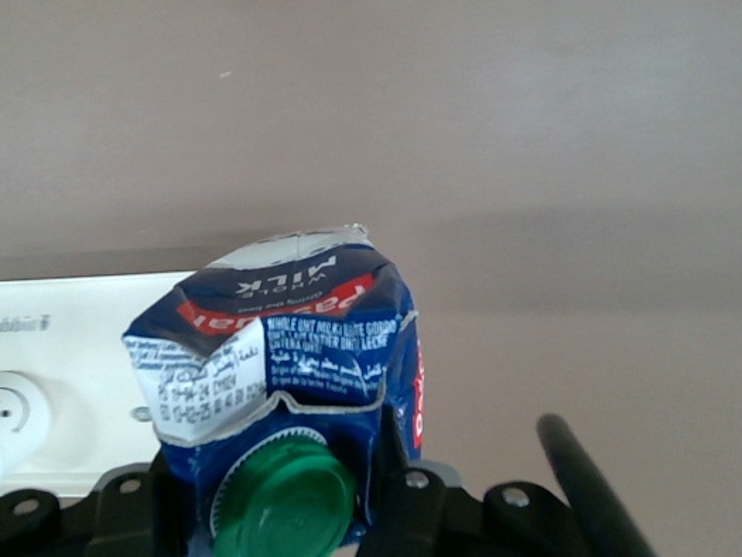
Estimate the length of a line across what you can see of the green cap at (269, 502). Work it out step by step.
True size ~ 3.0 cm
Edge pixels: (218, 502), (352, 502)
Apparent size = 352 - 218 = 134 px
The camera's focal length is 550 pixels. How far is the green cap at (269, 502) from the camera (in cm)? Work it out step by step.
Depth = focal length * true size / apparent size = 550 * 3.0 / 134 = 12.3 cm
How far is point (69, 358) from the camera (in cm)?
52.0
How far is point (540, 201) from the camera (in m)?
0.460
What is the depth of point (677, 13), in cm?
42.8
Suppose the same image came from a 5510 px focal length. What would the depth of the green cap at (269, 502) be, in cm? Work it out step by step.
Depth = focal length * true size / apparent size = 5510 * 3.0 / 134 = 123.4 cm
